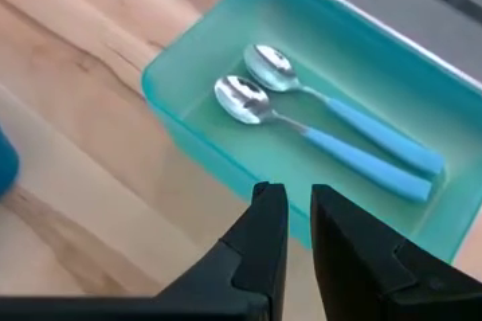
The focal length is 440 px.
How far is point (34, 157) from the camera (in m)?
0.279
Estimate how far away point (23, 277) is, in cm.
24.7
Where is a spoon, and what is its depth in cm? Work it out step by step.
Position in the image: (243, 100)
Endpoints: (215, 86), (428, 193)
Apparent size = √((428 - 215)² + (193 - 86)²) = 238 px
True size ≈ 15.4 cm
Depth = focal length · true size / apparent size = 440 · 15.4 / 238 = 28.5 cm
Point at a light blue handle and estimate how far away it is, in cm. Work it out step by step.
Position in the image: (390, 176)
Endpoints: (304, 137), (427, 194)
Apparent size = √((427 - 304)² + (194 - 137)²) = 136 px
True size ≈ 8.6 cm
Depth = focal length · true size / apparent size = 440 · 8.6 / 136 = 27.8 cm
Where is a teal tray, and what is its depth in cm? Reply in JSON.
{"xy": [356, 62], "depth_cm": 29.9}
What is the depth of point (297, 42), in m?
0.316
